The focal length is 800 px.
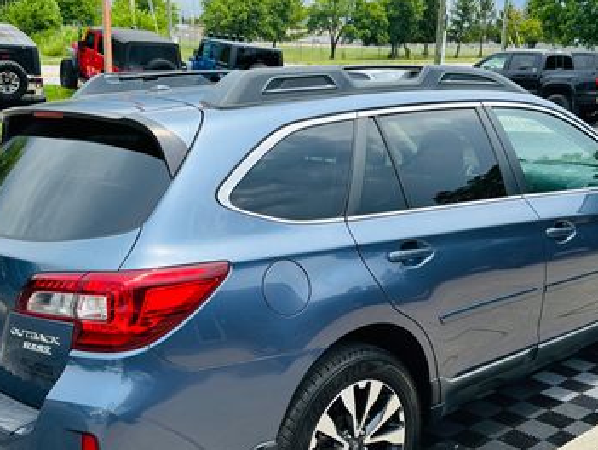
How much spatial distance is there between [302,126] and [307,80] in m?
0.35

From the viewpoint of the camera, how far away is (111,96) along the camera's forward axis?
347 centimetres

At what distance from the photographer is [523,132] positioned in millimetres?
4016

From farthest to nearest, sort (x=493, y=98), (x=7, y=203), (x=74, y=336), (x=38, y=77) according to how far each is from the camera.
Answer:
1. (x=38, y=77)
2. (x=493, y=98)
3. (x=7, y=203)
4. (x=74, y=336)

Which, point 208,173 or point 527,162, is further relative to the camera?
point 527,162

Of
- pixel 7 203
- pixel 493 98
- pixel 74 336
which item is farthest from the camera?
pixel 493 98

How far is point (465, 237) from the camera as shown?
3355 mm

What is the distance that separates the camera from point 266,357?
2.61m

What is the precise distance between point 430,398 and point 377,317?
60cm

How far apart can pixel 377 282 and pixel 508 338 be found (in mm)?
1035

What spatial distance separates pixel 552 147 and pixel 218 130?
2190 mm

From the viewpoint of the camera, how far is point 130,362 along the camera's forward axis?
241 centimetres

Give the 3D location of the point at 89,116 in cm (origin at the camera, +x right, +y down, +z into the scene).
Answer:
(-77, -40, 299)

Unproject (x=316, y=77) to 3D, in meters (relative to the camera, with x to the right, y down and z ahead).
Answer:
(0.07, -0.61, 3.36)

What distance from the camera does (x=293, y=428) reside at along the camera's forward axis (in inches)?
108

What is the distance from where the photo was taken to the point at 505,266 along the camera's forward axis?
11.7 feet

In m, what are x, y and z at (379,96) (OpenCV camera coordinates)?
(0.34, -0.54, 3.42)

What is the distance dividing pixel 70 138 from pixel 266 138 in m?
0.75

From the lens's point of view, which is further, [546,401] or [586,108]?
[586,108]

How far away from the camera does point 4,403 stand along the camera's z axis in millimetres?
2700

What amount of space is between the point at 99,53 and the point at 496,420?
21748mm

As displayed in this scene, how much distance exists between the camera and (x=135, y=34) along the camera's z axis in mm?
22634

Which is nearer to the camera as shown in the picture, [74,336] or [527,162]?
[74,336]
